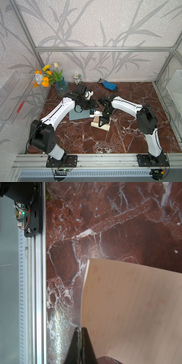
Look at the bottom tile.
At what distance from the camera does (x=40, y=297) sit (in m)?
0.253

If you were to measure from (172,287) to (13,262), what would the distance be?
0.401 m

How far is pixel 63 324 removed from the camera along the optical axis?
0.711 feet

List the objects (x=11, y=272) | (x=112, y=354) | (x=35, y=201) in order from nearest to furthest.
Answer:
1. (x=112, y=354)
2. (x=35, y=201)
3. (x=11, y=272)

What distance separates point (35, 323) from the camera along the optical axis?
26.2 centimetres

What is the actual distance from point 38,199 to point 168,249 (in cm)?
28.7

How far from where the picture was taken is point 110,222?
0.172 metres

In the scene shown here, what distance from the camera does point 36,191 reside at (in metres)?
0.240

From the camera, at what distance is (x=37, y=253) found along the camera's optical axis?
0.258 meters

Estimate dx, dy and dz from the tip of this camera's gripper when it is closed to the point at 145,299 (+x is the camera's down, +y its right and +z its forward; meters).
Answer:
(-0.018, 0.082, 0.051)

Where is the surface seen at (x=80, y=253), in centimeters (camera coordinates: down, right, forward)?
(-3.6, -2.2, 19.8)

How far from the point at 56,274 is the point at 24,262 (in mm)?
131

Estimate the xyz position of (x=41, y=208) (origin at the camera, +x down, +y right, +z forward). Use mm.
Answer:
(-152, -125, 246)

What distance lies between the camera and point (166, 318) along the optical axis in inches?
5.36

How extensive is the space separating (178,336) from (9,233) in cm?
47.7

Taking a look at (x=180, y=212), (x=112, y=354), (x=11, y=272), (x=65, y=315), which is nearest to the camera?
(x=180, y=212)

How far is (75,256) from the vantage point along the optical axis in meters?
0.203

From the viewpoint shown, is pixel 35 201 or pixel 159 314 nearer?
pixel 159 314

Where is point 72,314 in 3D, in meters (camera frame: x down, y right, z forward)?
(0.078, -0.039, 0.206)

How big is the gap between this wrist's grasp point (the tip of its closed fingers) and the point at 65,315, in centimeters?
13.4

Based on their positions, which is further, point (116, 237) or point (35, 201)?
point (35, 201)

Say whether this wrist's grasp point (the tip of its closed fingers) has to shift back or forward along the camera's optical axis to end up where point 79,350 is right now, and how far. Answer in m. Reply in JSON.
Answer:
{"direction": "back", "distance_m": 0.027}

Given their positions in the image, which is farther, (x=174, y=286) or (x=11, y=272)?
(x=11, y=272)

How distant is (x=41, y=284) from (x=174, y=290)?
25.8cm

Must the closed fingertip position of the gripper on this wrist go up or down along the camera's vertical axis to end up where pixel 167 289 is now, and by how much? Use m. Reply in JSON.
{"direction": "up", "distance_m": 0.033}

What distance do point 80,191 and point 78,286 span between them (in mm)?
173

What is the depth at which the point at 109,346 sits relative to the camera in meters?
0.166
